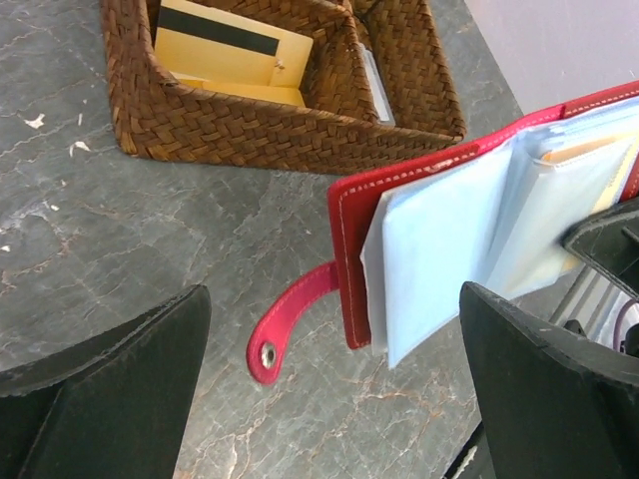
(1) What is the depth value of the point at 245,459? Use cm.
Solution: 25.8
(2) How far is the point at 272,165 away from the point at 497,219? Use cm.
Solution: 18.9
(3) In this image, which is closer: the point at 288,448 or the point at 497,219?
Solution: point at 497,219
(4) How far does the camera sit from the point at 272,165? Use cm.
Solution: 32.4
